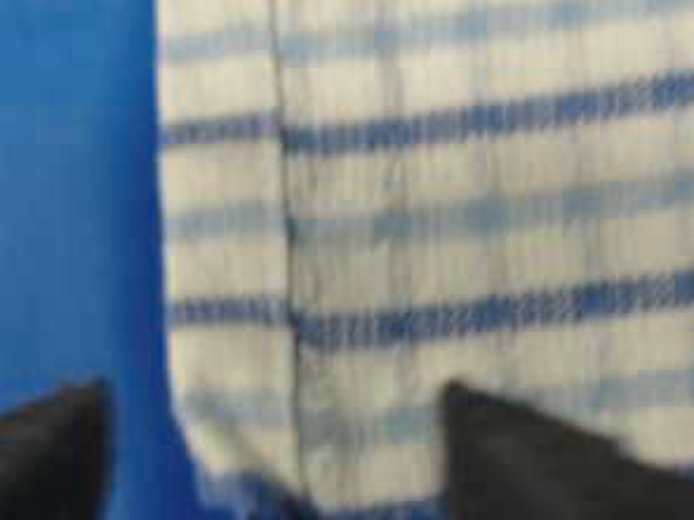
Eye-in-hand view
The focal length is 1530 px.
What distance is point x=151, y=434 from the camera at, in inches? Reply in plain English.
8.7 inches, roughly.
What distance is point x=12, y=172 from the camera at, in inches? Reply in plain English.
9.3 inches, roughly.
What distance is point x=457, y=156 from the camera at, in inches? Reply in plain English.
8.9 inches, roughly.
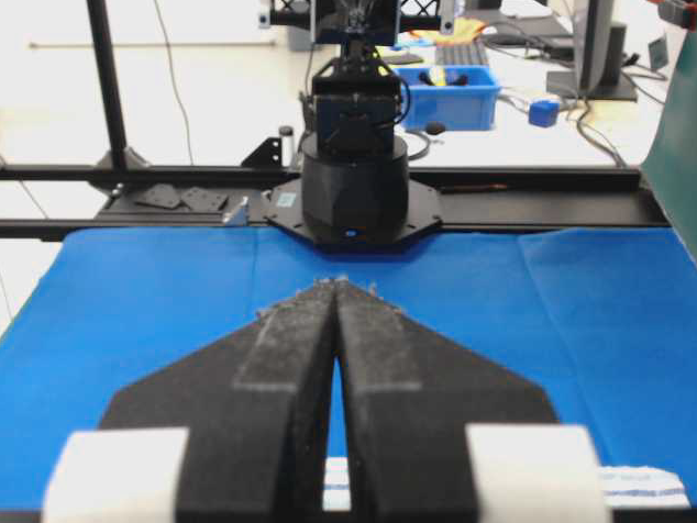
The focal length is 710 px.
What distance is point x=423, y=311 from the camera at, in inches? Reply in plain English.
27.3 inches, roughly.
What distance is point x=615, y=297 from the camera at, in inches? Reply in plain English.
28.6 inches, roughly.
What distance is point x=538, y=44 from the camera at, in inches? Reply in plain English.
88.5 inches, roughly.
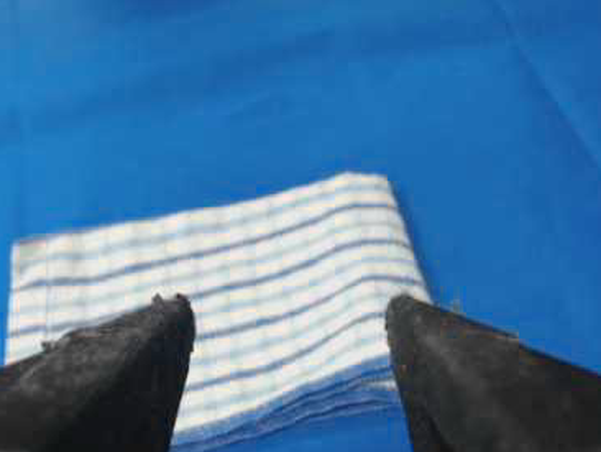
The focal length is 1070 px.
What distance is point x=493, y=411 from the camera at, in inches? Reply in plain English.
3.9 inches, roughly.
What distance is point x=289, y=375 from the camera at, in inches? Reply in plain English.
16.8 inches, roughly.
What distance is point x=347, y=55 from the camera at, in inches? Reply in plain English.
24.6 inches, roughly.
